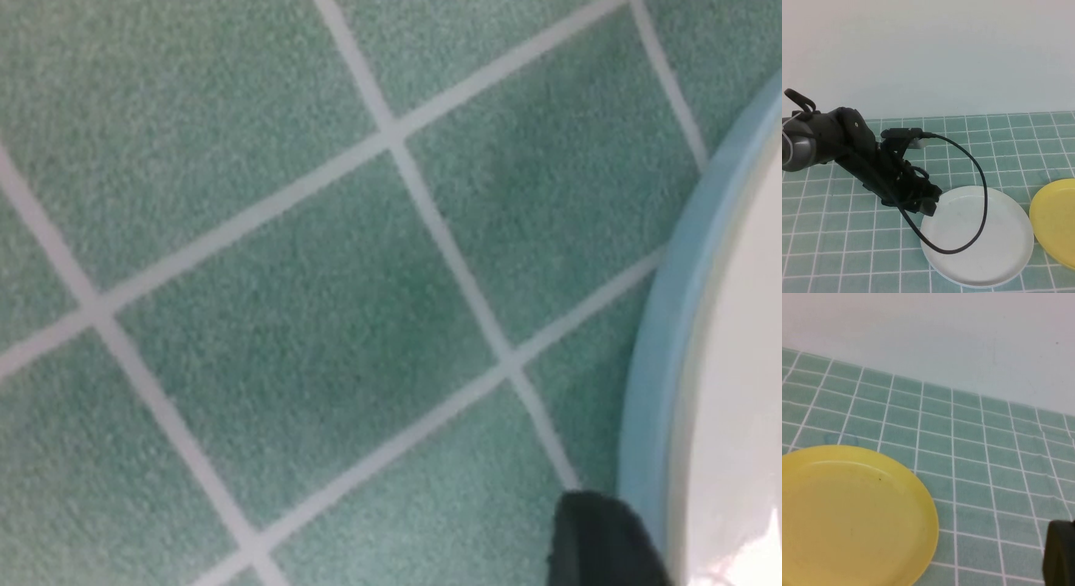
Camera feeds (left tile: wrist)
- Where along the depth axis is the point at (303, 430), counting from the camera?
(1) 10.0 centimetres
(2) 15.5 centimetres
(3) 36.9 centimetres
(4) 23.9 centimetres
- (2) 15.5 centimetres
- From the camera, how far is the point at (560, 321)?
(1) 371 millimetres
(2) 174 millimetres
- (2) 174 millimetres
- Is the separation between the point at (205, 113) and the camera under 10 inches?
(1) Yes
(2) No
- (1) Yes
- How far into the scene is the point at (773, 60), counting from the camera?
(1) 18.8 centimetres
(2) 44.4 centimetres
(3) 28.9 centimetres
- (1) 18.8 centimetres
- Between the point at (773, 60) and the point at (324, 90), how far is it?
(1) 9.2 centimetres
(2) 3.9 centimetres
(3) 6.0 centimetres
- (1) 9.2 centimetres
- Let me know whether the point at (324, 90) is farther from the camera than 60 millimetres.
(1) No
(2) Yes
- (2) Yes
